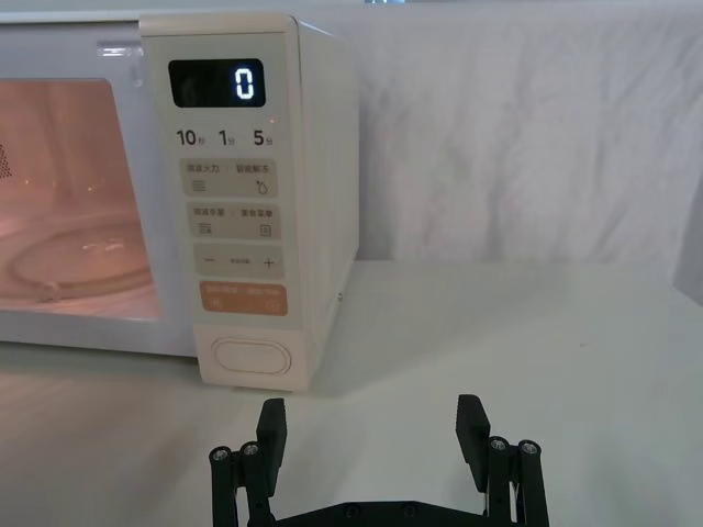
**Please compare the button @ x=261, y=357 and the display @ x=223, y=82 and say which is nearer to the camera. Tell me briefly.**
Going with the display.

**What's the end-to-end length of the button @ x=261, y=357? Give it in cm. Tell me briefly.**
Best guess, 5.6 centimeters.

